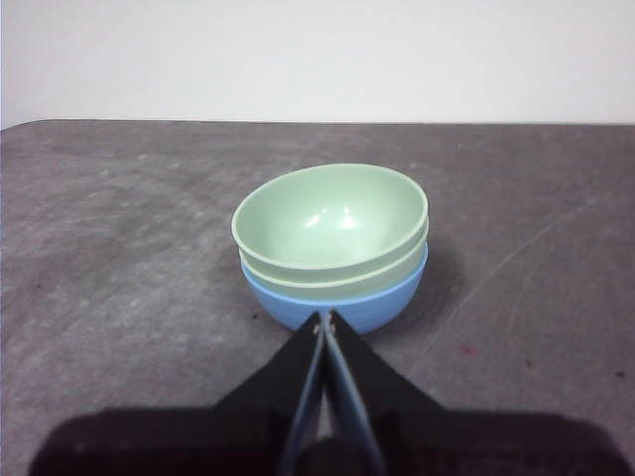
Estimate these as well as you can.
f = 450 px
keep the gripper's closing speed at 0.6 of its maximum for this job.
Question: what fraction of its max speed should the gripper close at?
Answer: it should close at 0.6 of its maximum speed.

Question: Range to pixel <75, 144>? (in cm)
Answer: 79.0 cm

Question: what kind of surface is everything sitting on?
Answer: it's a dark, greyish-brown flat surface with some marks on it.

Question: Which one is farther, camera-wise: pixel <108, 26> or pixel <561, 399>?
Answer: Pixel <108, 26>

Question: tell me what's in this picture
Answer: a stack of pale green bowls sits in a blue bowl on a dark surface, with a dark gripper poking in from the bottom.

Question: How far into the scene is the blue bowl seen at <382, 302>, counting from the camera? (in cm)
Answer: 28.0 cm

Question: Quick one: pixel <512, 125> or pixel <93, 51>, which is farther out from the camera?
Answer: Pixel <93, 51>

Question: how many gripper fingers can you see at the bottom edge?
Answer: there are two gripper fingers.

